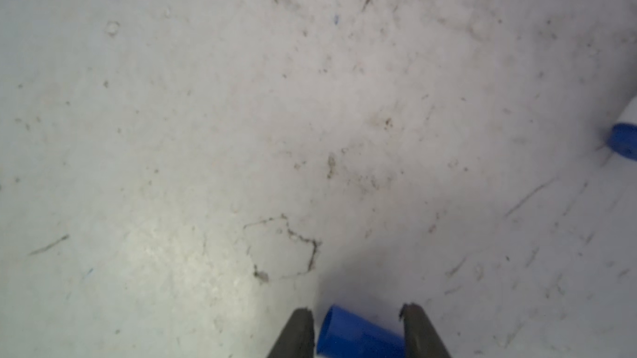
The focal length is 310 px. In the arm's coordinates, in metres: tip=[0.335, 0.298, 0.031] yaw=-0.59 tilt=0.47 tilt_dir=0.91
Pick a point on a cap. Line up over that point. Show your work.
Cap: pixel (359, 345)
Where the gripper would land: (351, 314)
Offset right in the picture ≈ 0.003 m
Offset up in the picture ≈ -0.008 m
Picture right, in the arm's axes = (cos(yaw), sin(yaw)) = (cos(-0.59), sin(-0.59)) = (0.831, -0.556)
Picture up, in the arm's axes = (-sin(yaw), cos(yaw)) = (0.556, 0.831)
Move = offset right × picture right + offset up × picture up = 0.003 × (0.831, -0.556) + (-0.008) × (0.556, 0.831) = (-0.002, -0.008) m
Target = tip + move = (0.335, 0.298) + (-0.002, -0.008) = (0.333, 0.290) m
Length of the move = √((-0.002)² + (-0.008)²) = 0.008 m
Lined up to begin with (within 0.02 m)? 0.008 < 0.02, so yes
